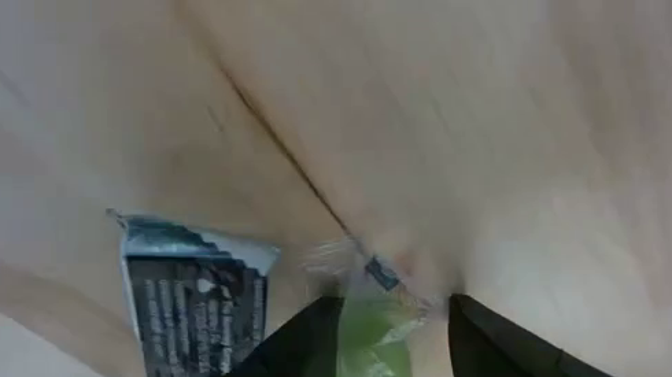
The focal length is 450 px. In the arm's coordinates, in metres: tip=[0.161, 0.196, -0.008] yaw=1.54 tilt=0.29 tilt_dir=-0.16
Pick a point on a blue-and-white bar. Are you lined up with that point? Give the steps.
Blue-and-white bar: pixel (193, 322)
Where the gripper would land: (404, 320)
Error right in the image ≈ -0.048 m
Error up in the image ≈ 0.006 m
Image right, in the arm's axes = (cos(yaw), sin(yaw)) = (cos(1.54), sin(1.54)) = (0.031, 1.000)
Image up, in the arm's axes = (-sin(yaw), cos(yaw)) = (-1.000, 0.031)
Move = error right × image right + error up × image up = -0.048 × (0.031, 1.000) + 0.006 × (-1.000, 0.031) = (-0.007, -0.048) m
New position = tip + move = (0.161, 0.196) + (-0.007, -0.048) = (0.154, 0.148) m
Length of the move = √((-0.007)² + (-0.048)²) = 0.049 m
Lined up (within 0.02 m)? 0.049 ≥ 0.02, so no
